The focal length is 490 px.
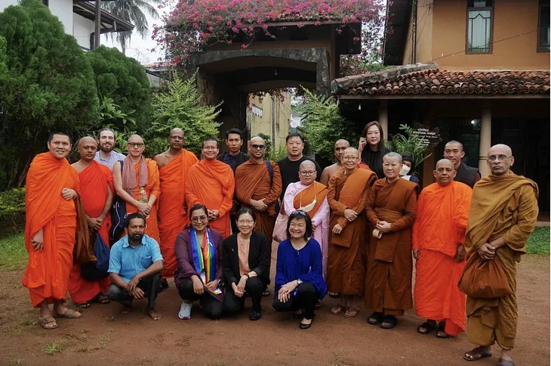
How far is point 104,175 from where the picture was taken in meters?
5.38

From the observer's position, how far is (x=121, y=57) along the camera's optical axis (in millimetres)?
12203

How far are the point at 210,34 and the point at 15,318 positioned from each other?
10.7m

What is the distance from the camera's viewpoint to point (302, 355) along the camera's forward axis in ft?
13.4

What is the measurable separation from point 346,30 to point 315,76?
2258 mm

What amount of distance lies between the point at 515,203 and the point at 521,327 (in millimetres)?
1805

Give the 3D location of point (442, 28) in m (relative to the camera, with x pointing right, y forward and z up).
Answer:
(4.21, 12.35, 3.88)

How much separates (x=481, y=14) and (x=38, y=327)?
11.9 metres

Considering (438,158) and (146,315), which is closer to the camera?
(146,315)

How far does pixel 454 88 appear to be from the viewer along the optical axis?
10242 mm

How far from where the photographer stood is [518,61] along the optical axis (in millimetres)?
11938

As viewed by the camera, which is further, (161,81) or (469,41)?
(161,81)

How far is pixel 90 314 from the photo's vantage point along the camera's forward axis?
16.6 ft

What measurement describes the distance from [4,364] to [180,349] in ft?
4.43

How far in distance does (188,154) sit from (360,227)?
2.34 m

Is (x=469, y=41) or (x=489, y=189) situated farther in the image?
(x=469, y=41)

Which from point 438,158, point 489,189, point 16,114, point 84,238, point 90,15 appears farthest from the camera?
point 90,15

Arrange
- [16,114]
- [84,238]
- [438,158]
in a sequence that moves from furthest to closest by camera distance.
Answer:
[438,158]
[16,114]
[84,238]

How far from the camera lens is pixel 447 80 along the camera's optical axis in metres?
10.7

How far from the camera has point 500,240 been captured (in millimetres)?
3885

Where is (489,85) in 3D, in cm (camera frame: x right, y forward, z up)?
(447, 1026, 204)

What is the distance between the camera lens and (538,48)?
11922 millimetres

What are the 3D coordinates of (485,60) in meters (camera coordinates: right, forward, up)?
(5.20, 12.14, 3.01)
